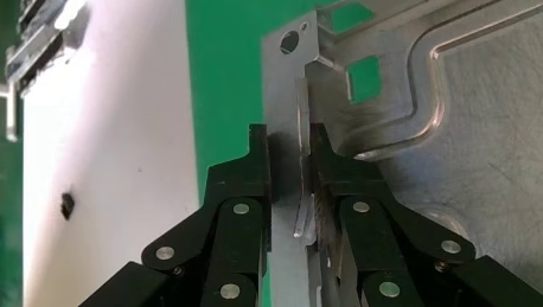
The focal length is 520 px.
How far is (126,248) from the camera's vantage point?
0.457 metres

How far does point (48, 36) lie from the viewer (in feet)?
1.942

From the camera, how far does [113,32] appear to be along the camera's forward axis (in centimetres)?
52.0

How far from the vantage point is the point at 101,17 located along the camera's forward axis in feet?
1.767

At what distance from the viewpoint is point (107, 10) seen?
1.752ft

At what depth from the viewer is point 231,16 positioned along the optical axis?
10.97 inches

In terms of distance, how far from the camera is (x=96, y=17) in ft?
1.790

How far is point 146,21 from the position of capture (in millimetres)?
484

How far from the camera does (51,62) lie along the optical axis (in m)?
0.589
